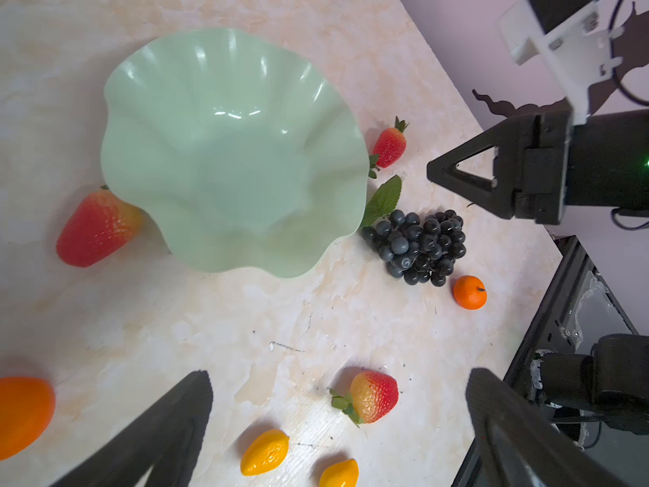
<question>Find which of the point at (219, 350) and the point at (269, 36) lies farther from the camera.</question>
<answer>point at (269, 36)</answer>
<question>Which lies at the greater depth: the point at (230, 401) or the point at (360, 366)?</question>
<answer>point at (360, 366)</answer>
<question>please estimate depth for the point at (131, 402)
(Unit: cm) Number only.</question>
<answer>21.6</answer>
